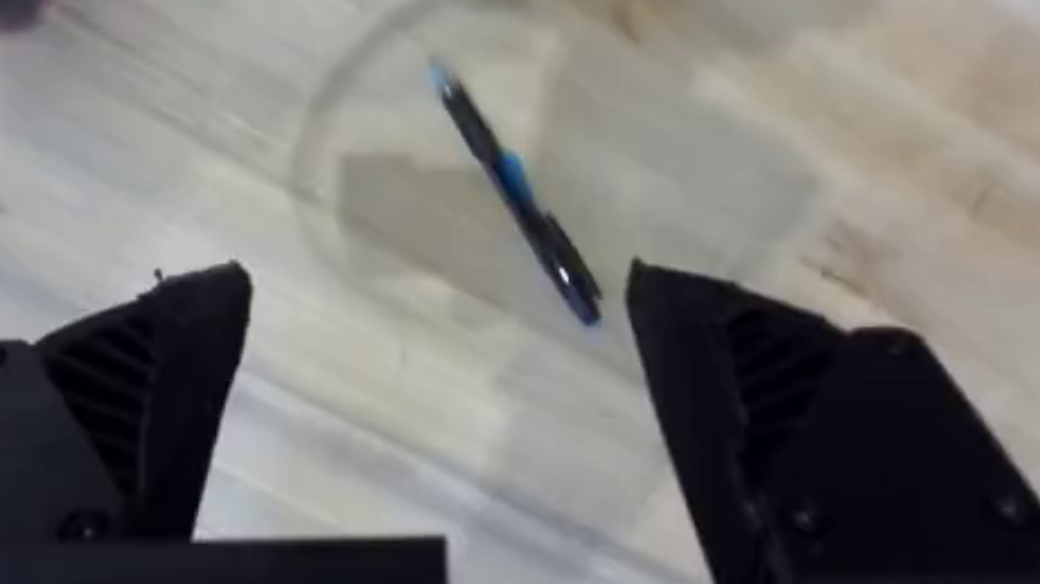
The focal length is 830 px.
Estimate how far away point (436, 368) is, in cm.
39.7
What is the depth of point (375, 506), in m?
0.419
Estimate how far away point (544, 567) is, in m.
0.425
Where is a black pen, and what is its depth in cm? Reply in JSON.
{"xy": [556, 253], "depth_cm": 37.2}
